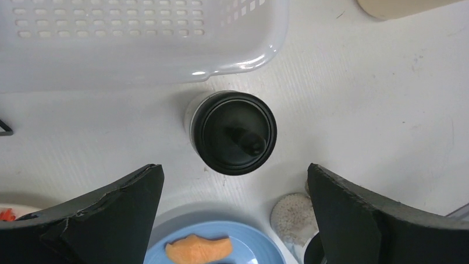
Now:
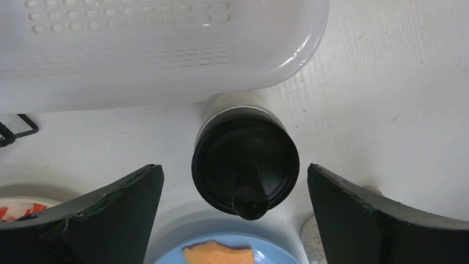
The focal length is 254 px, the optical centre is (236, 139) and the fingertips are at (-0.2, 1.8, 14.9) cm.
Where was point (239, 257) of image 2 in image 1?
[218, 247]
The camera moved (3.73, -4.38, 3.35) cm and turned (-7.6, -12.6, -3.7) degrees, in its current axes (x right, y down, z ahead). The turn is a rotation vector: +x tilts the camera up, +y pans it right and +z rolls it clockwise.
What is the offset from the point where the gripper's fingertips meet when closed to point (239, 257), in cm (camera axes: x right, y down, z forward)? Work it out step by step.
In image 1: (218, 247)
Lens distortion: small
Corrected for the turn = (218, 247) rotated by (7.6, 12.6, 3.7) degrees = (268, 210)
Disparity in y = 210 - 257 = -47 px
Pixels from centre = 210 - 139 = 71 px
Depth = (focal length · move down - pixels from centre · move ahead) / disparity = (254 · (-4.38) - 71 · 3.35) / (-47) = (-1112.52 - 237.85) / (-47) = -1350.37 / (-47) = 28.7 cm
Right of the camera = (x - centre x) · depth / focal length = (239 - 236) · 28.7 / 254 = 0.3 cm
Down from the camera = (y - centre y) · depth / focal length = (257 - 139) · 28.7 / 254 = 13.3 cm
Offset = (right, down, depth) - fingertips = (0.3, 13.3, 28.7) - (-0.2, 1.8, 14.9) = (0.5, 11.5, 13.8) cm
Between the fingers? no
